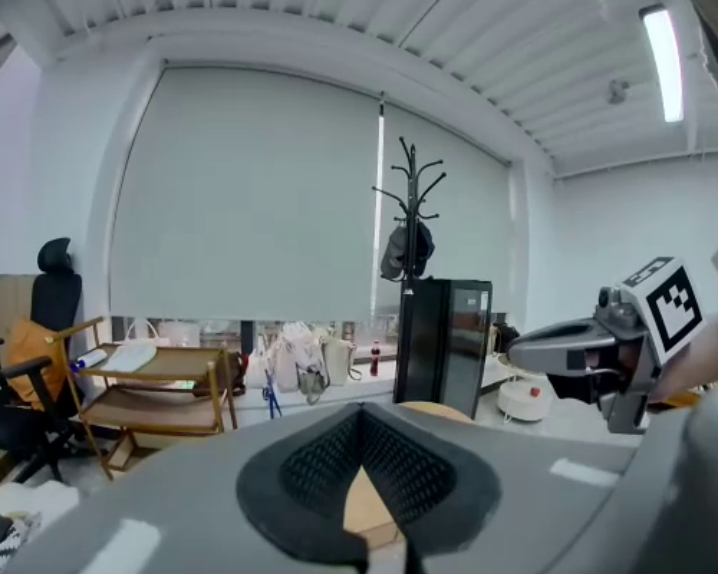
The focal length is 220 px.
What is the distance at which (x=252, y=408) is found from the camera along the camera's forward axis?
1.09m

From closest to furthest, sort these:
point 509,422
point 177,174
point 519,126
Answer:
point 177,174, point 509,422, point 519,126

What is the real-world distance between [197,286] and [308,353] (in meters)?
0.80

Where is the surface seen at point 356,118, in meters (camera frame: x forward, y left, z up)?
(1.511, 0.022, 1.357)

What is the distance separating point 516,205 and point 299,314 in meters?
2.71

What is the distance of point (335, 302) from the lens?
4.874 ft

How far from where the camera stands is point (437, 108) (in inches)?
66.10

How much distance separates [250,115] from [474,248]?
220.1 centimetres

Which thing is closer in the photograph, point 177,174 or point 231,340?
point 177,174

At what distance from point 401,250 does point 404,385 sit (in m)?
0.71

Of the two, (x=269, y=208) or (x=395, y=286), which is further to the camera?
(x=395, y=286)

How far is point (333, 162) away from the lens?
1456 millimetres

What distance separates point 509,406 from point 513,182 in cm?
253.6

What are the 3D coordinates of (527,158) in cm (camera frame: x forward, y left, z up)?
(213.0, -212.4, 166.9)

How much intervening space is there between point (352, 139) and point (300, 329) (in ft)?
4.84

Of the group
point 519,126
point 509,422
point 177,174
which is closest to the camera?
point 177,174

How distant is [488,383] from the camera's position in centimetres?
187.9

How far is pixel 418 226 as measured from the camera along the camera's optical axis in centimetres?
107.4

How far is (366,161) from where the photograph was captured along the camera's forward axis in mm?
1553

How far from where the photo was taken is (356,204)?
1.53 metres

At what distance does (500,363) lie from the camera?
5.096 feet

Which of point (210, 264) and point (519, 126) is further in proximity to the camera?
point (519, 126)

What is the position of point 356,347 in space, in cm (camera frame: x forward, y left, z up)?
(166.0, 1.8, -48.0)
